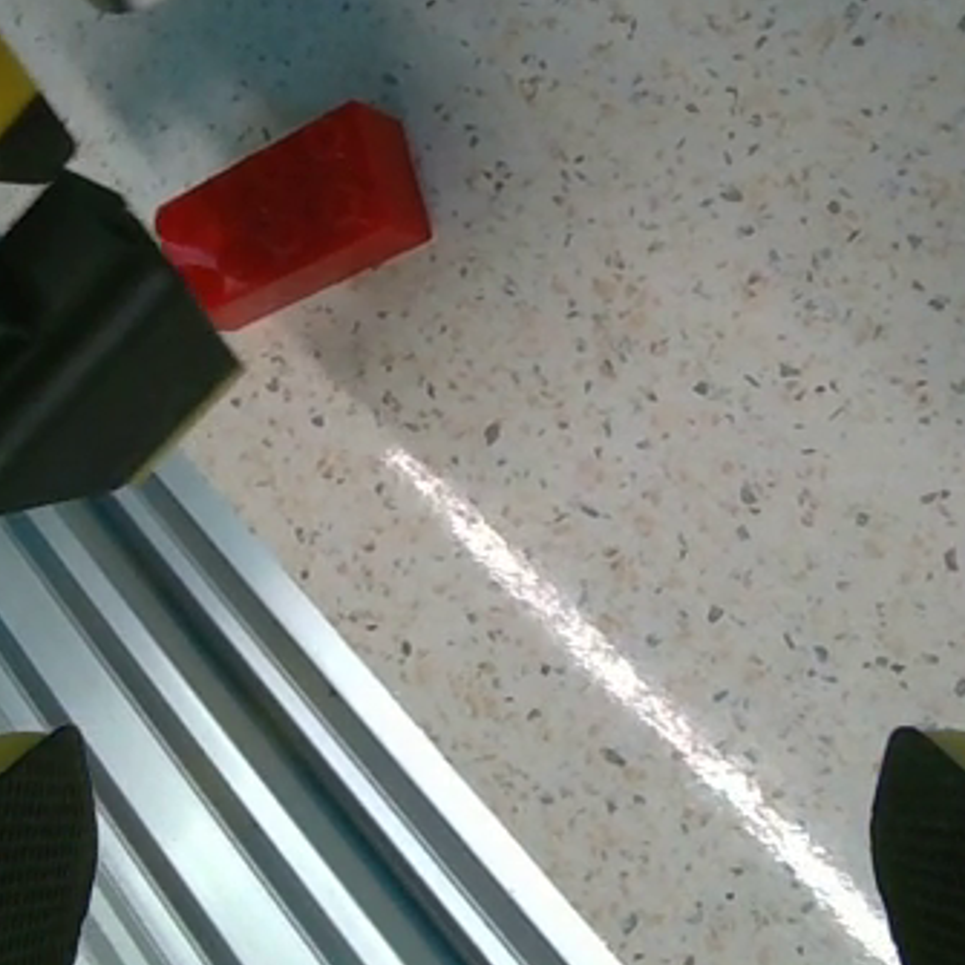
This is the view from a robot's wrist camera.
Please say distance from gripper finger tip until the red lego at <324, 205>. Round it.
18 centimeters

